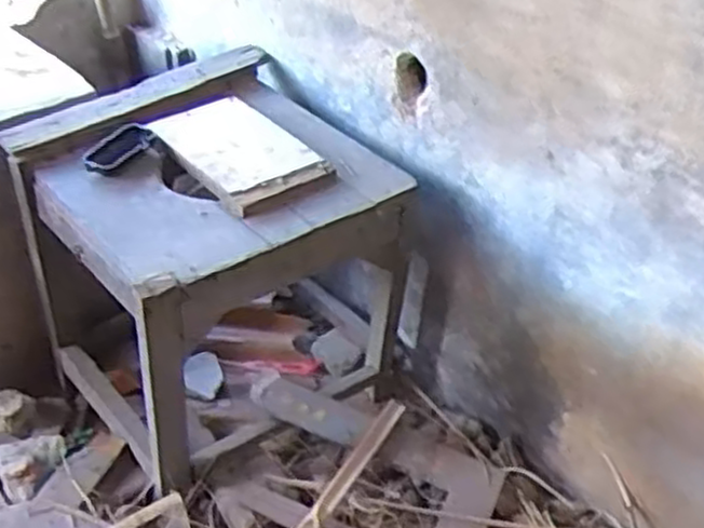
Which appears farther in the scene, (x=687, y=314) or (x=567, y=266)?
(x=567, y=266)

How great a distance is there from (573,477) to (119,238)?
0.748m

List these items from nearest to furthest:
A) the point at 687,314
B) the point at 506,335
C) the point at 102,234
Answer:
the point at 687,314 < the point at 102,234 < the point at 506,335

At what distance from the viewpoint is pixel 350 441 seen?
1287mm

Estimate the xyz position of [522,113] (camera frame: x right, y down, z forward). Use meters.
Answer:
(0.211, -0.187, 1.051)

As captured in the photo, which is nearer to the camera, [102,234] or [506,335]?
[102,234]

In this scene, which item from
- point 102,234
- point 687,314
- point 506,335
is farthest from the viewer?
point 506,335

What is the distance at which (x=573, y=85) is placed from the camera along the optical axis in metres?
0.959

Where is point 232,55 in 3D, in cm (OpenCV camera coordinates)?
(-19.9, -34.8, 139.5)

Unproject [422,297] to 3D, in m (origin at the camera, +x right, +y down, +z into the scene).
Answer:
(0.110, 0.052, 1.320)

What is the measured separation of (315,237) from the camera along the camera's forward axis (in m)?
1.069

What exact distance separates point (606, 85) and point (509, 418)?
54.4cm

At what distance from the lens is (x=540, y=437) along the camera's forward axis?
1.295 metres

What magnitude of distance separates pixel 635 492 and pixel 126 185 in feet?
2.692

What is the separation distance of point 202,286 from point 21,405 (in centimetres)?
54.4

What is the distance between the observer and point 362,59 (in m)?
1.239

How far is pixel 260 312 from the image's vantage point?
4.997ft

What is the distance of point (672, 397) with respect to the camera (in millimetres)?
1060

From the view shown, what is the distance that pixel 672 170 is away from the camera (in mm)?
922

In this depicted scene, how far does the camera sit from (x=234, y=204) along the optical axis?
1098 mm

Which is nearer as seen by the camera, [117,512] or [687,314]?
[687,314]

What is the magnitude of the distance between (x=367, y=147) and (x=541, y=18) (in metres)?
0.360

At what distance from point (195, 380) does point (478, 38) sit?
2.462 feet
